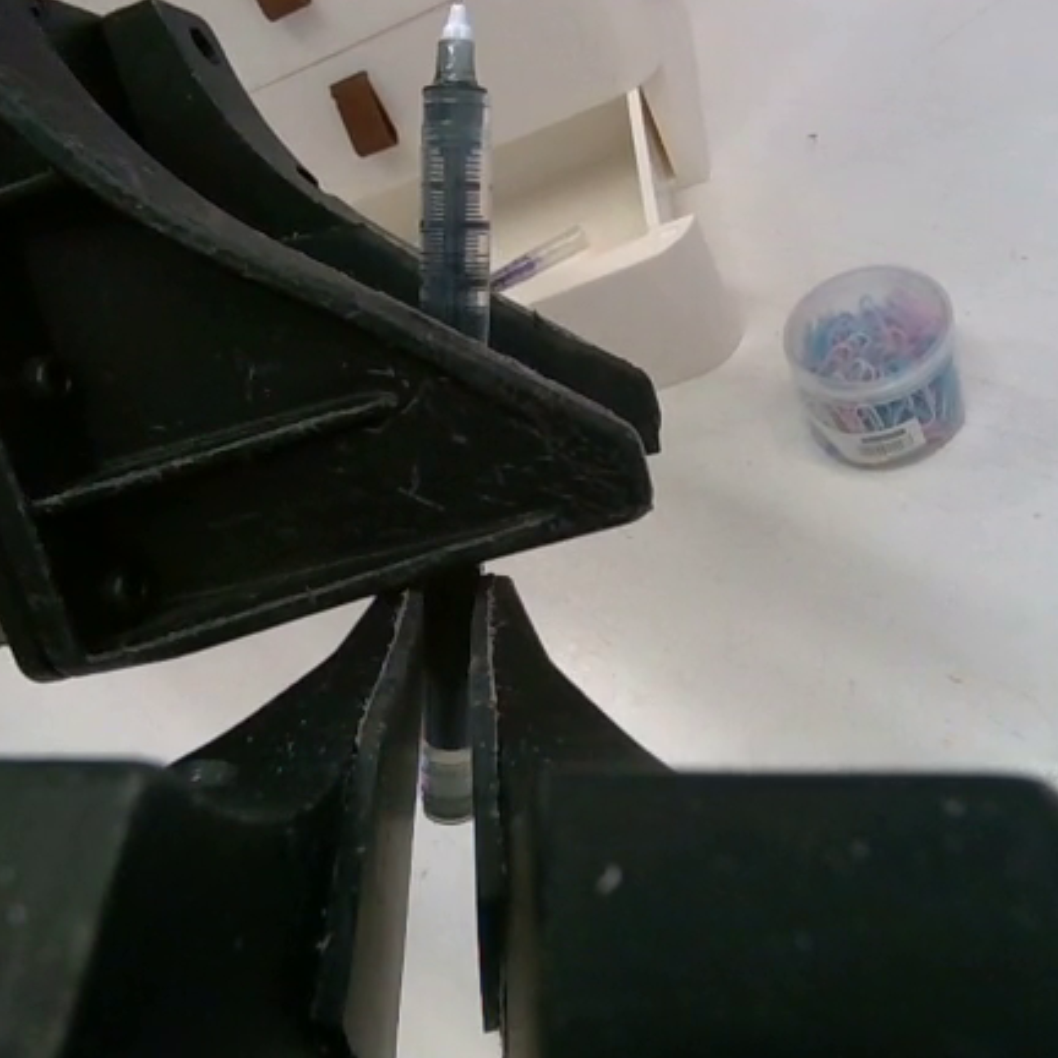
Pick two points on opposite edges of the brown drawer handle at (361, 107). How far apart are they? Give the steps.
Physical size ≈ 3.7 cm
Endpoints: (348, 76), (379, 151)
Size in the image = √((379 − 348)² + (151 − 76)²) = 81 px
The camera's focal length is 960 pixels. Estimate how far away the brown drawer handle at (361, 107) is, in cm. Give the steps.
Depth = focal length × physical size ÷ size in the image = 960 × 3.7 ÷ 81 = 43.9 cm
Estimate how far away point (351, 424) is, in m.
0.12
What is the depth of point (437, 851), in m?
0.37
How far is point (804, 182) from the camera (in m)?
0.48
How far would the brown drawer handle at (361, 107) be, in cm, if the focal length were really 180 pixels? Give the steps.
Depth = focal length × physical size ÷ size in the image = 180 × 3.7 ÷ 81 = 8.2 cm
